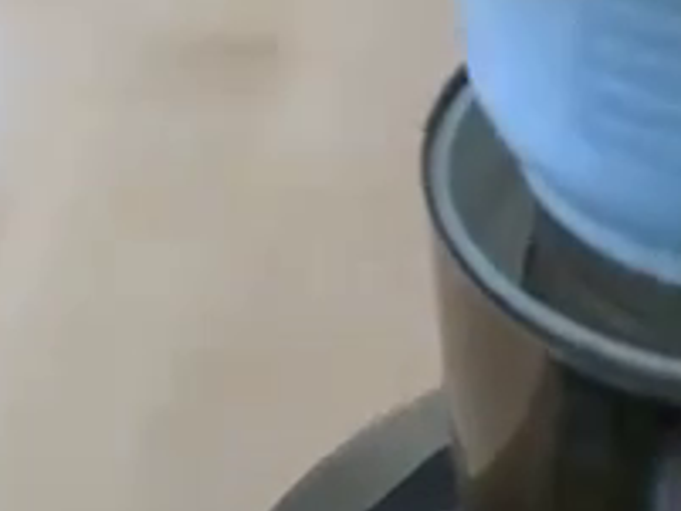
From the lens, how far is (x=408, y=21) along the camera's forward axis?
0.26 meters

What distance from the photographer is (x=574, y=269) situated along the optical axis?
59 mm

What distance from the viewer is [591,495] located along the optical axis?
0.06 m

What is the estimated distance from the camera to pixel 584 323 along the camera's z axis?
57mm

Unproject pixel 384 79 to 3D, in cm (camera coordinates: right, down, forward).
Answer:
(1.1, -3.8, 24.3)

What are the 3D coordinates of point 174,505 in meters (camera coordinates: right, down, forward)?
(-0.025, 0.040, 0.182)

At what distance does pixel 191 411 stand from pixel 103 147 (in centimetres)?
7.1

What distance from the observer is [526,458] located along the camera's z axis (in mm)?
63

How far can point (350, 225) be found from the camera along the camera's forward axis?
21.6 centimetres

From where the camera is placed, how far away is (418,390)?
188 millimetres

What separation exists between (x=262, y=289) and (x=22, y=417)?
0.04 m

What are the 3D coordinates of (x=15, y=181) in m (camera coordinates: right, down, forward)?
(-0.061, -0.014, 0.239)

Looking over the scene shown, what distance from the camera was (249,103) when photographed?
0.24m

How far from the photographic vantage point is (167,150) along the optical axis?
23.8 centimetres
